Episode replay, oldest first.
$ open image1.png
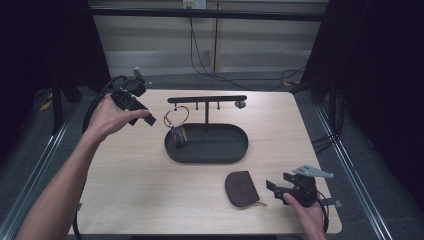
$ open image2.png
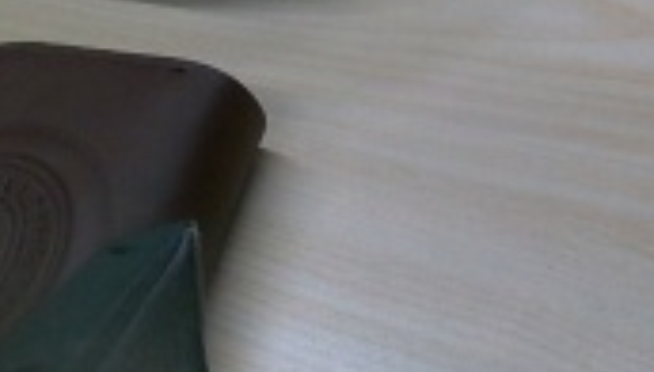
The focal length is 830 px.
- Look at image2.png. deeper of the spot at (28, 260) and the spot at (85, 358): the spot at (28, 260)
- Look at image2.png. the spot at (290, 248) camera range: 0.169 metres
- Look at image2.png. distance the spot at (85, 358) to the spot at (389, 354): 0.087 metres
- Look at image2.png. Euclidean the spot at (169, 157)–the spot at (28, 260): 0.030 metres
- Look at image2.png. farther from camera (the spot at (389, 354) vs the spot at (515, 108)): the spot at (515, 108)
